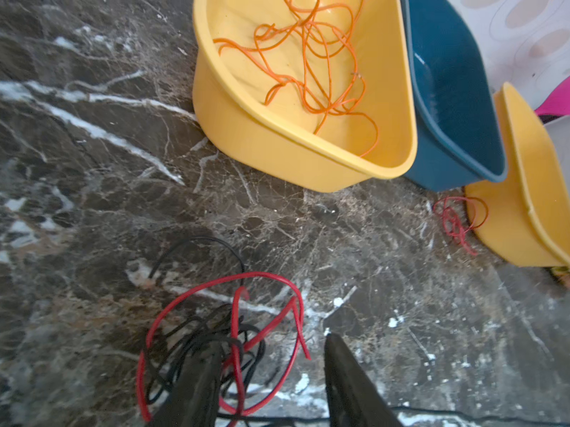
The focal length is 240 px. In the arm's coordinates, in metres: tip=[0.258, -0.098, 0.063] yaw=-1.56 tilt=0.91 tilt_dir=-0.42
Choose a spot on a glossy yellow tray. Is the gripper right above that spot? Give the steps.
Glossy yellow tray: pixel (266, 141)
Spot straight below the gripper: (242, 342)
Error right in the image ≈ 0.004 m
Error up in the image ≈ 0.099 m
Image right, in the arm's axes = (cos(yaw), sin(yaw)) = (cos(-1.56), sin(-1.56)) = (0.011, -1.000)
Image up, in the arm's axes = (-sin(yaw), cos(yaw)) = (1.000, 0.011)
Move = error right × image right + error up × image up = 0.004 × (0.011, -1.000) + 0.099 × (1.000, 0.011) = (0.099, -0.003) m
Target = tip + move = (0.258, -0.098) + (0.099, -0.003) = (0.357, -0.101) m
Distance to move = √(0.099² + (-0.003)²) = 0.099 m
Lined up (within 0.02 m)? 0.099 ≥ 0.02, so no
